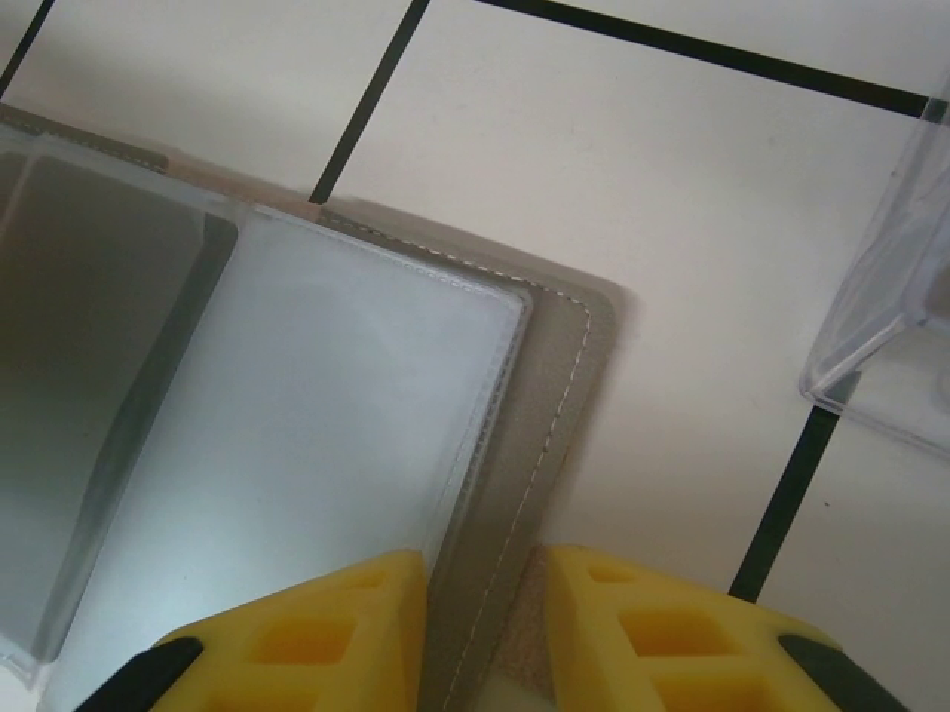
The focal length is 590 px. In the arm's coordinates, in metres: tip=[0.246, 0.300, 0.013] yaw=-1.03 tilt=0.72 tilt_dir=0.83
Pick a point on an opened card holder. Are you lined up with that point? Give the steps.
Opened card holder: pixel (552, 373)
Where the gripper would land, going straight down: (488, 577)
Error right in the image ≈ 0.012 m
Error up in the image ≈ 0.032 m
Image right, in the arm's axes = (cos(yaw), sin(yaw)) = (cos(-1.03), sin(-1.03)) = (0.515, -0.857)
Image up, in the arm's axes = (-sin(yaw), cos(yaw)) = (0.857, 0.515)
Move = error right × image right + error up × image up = 0.012 × (0.515, -0.857) + 0.032 × (0.857, 0.515) = (0.034, 0.006) m
New position = tip + move = (0.246, 0.300) + (0.034, 0.006) = (0.280, 0.306) m
Length of the move = √(0.034² + 0.006²) = 0.035 m
Lined up (within 0.02 m)? 0.035 ≥ 0.02, so no
